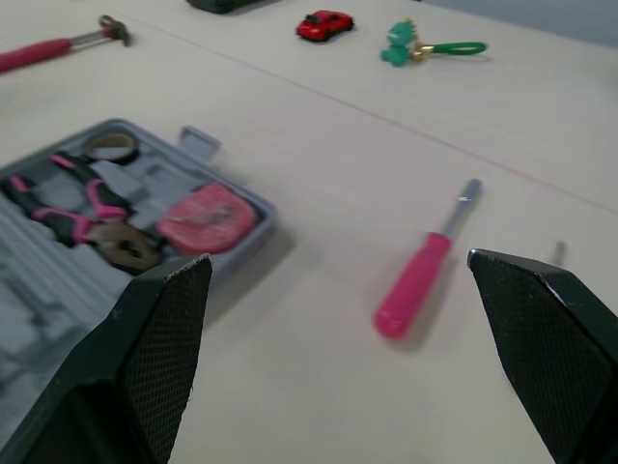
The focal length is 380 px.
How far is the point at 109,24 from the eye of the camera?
500mm

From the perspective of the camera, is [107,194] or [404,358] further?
[107,194]

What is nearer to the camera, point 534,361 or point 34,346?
point 534,361

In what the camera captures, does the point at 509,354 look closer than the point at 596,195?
Yes

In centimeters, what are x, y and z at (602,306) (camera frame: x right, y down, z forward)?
(5.2, 1.3, 6.6)

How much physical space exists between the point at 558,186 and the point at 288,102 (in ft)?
0.86

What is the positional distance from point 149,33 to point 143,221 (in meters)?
0.38

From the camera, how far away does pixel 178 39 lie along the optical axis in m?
0.51

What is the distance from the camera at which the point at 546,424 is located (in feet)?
0.23

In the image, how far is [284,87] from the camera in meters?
0.42

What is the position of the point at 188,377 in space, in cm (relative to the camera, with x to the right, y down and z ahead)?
(-2.6, 3.1, 8.2)

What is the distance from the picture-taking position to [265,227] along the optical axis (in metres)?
0.26

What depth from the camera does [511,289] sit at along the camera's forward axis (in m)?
0.08

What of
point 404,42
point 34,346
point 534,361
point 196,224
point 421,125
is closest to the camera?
point 534,361

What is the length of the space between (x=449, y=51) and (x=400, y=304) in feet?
1.33

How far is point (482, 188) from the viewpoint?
1.013 feet

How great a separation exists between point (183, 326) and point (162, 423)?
1.9 centimetres

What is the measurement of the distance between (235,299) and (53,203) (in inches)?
6.42

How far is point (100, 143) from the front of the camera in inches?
12.98

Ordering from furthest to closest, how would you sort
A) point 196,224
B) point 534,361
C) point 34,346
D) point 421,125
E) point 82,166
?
point 421,125, point 82,166, point 196,224, point 34,346, point 534,361

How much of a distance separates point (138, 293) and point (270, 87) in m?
0.39

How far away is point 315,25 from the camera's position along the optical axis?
1.685 ft

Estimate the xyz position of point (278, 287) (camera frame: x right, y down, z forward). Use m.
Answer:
(-0.019, 0.034, 0.240)
